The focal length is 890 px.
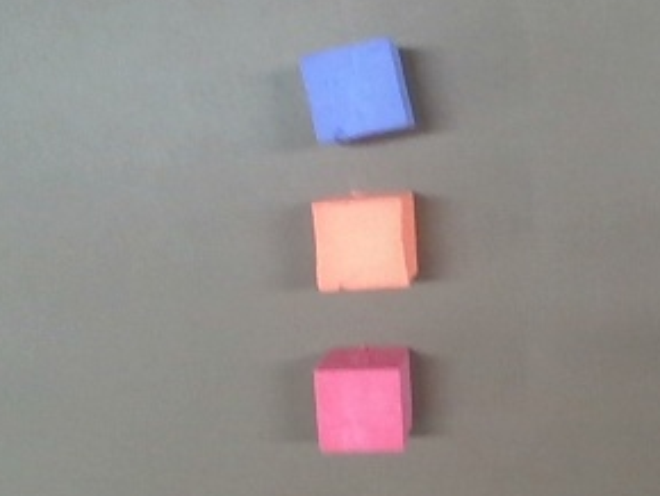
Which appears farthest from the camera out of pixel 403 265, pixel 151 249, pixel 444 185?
pixel 151 249

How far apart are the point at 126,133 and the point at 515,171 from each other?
0.289 m

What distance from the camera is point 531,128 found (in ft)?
2.047

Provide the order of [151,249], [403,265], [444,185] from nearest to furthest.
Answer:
[403,265], [444,185], [151,249]

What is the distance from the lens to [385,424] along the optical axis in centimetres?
61.2

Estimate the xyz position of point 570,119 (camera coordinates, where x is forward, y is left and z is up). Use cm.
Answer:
(61.8, -17.3, 9.3)

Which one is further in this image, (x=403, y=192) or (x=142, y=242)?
(x=142, y=242)

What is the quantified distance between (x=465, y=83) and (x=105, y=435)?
15.25 inches

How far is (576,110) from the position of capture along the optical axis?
0.616 metres

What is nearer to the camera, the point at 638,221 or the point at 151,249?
the point at 638,221

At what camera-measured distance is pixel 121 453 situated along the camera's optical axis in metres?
0.717

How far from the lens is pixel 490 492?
2.186ft

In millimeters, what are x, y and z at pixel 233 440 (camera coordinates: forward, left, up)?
(699, 72, -148)

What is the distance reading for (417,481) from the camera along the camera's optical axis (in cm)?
67.6

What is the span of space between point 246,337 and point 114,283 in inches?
4.26

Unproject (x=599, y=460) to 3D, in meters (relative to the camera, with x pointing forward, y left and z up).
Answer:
(0.647, -0.204, -0.162)

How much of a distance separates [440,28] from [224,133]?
6.92 inches

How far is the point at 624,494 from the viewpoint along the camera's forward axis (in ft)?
2.121

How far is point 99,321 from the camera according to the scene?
27.76 inches

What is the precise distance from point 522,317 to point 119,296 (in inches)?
12.01

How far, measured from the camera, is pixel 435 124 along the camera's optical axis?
63.7cm

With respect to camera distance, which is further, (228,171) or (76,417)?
(76,417)

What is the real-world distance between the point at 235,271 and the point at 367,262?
12.4 cm
